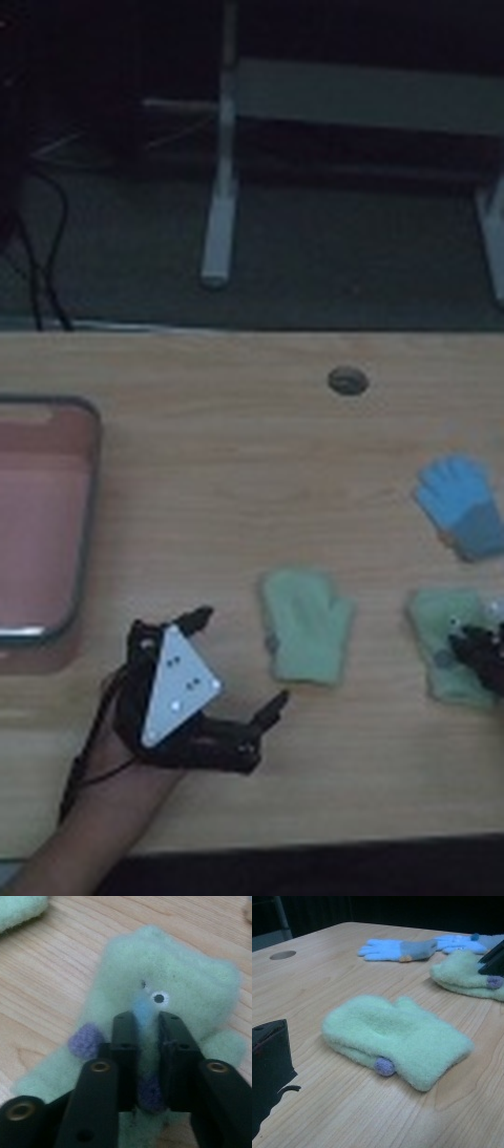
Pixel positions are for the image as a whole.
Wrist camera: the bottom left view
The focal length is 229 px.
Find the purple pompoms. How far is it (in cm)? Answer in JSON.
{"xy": [86, 1041], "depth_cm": 8.7}
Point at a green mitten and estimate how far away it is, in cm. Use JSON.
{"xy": [163, 984], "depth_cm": 9.2}
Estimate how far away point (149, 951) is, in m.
0.094
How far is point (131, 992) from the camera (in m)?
0.095
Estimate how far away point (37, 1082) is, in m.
0.093
